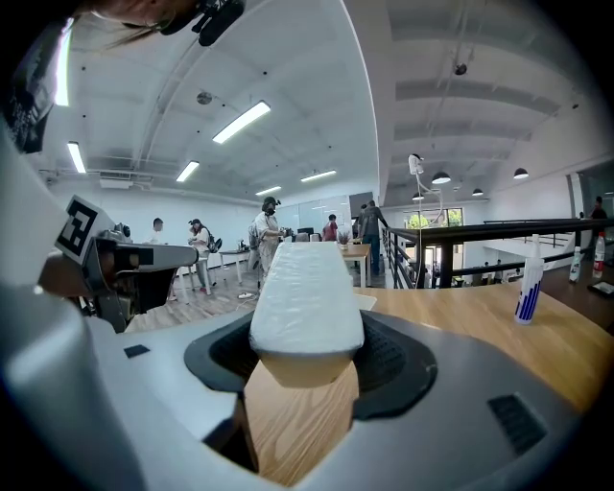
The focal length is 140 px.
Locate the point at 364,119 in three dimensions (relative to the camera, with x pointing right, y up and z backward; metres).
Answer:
(1.344, 2.933, -2.754)

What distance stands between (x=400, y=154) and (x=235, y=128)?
4822 millimetres

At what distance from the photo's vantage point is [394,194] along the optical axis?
5.815m

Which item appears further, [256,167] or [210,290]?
[256,167]

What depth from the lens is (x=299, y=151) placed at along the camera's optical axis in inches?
164.12

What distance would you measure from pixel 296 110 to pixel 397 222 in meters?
5.794

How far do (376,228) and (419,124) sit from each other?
117.28 inches

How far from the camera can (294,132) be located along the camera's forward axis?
3259 millimetres

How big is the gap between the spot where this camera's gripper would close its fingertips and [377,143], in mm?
2216

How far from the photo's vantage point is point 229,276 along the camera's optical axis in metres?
3.901

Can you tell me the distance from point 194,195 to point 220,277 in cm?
300.6

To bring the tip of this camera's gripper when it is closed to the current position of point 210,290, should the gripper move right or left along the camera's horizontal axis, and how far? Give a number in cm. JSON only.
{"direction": "left", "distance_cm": 216.6}

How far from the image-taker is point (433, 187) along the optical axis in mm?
4892

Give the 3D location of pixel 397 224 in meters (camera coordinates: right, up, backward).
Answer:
(4.019, 0.746, -5.907)

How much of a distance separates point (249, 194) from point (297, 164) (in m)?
2.489

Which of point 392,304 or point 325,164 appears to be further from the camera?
point 325,164

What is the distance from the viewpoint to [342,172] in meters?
5.103

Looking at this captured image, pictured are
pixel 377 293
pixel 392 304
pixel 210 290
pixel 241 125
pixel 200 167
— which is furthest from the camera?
pixel 200 167

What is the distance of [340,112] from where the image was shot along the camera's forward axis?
2.576m

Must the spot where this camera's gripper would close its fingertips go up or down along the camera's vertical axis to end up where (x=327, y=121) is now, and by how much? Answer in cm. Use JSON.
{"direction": "up", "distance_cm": 292.9}

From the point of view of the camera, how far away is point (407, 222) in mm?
5694

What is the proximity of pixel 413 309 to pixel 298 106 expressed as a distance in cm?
364.9

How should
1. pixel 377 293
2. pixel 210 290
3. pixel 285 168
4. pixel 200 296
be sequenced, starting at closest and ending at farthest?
pixel 377 293
pixel 200 296
pixel 210 290
pixel 285 168

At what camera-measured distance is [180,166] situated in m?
3.546

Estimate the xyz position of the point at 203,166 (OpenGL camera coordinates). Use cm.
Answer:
(-354.2, 255.9, -400.4)

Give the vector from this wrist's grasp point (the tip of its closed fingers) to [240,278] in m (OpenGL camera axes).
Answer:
(-1.658, -0.861, -3.225)

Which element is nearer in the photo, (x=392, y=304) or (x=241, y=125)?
(x=392, y=304)
